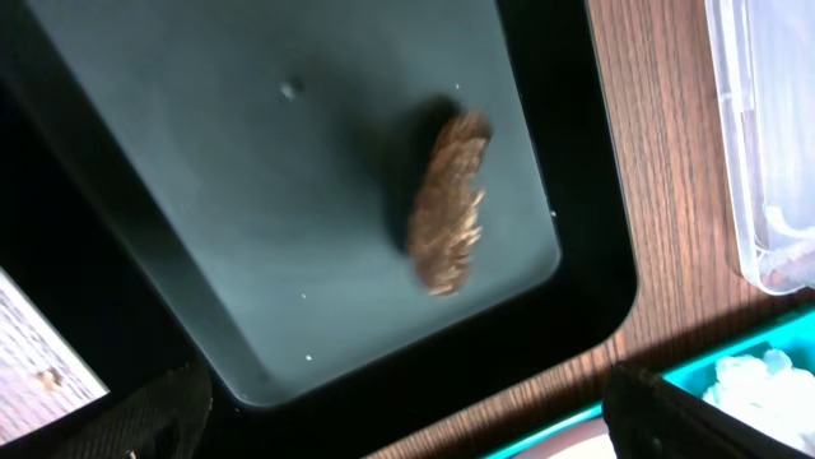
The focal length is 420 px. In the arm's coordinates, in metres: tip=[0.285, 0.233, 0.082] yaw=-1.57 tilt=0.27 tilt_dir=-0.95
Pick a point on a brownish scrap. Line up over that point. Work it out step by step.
Brownish scrap: pixel (442, 231)
Spot straight below the gripper: (361, 247)
Error right in the image: about 0.033 m
Error up in the image: about 0.009 m
Image right, in the arm's axes = (cos(yaw), sin(yaw)) = (cos(-1.57), sin(-1.57)) = (0.001, -1.000)
Image up, in the arm's axes = (-sin(yaw), cos(yaw)) = (1.000, 0.001)
Move = error right * image right + error up * image up = 0.033 * (0.001, -1.000) + 0.009 * (1.000, 0.001) = (0.009, -0.033) m
Target = tip + move = (0.285, 0.233) + (0.009, -0.033) = (0.294, 0.200) m
Length of the move = sqrt(0.009^2 + (-0.033)^2) = 0.034 m
Already lined up (within 0.02 m)? 0.034 >= 0.02, so no
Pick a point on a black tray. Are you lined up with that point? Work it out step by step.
Black tray: pixel (522, 335)
Spot straight below the gripper: (361, 247)
Error right in the image: about 0.074 m
Error up in the image: about -0.045 m
Image right, in the arm's axes = (cos(yaw), sin(yaw)) = (cos(-1.57), sin(-1.57)) = (0.001, -1.000)
Image up, in the arm's axes = (-sin(yaw), cos(yaw)) = (1.000, 0.001)
Move = error right * image right + error up * image up = 0.074 * (0.001, -1.000) + (-0.045) * (1.000, 0.001) = (-0.045, -0.074) m
Target = tip + move = (0.285, 0.233) + (-0.045, -0.074) = (0.240, 0.159) m
Length of the move = sqrt((-0.045)^2 + (-0.074)^2) = 0.087 m
Lined up (within 0.02 m)? 0.087 >= 0.02, so no
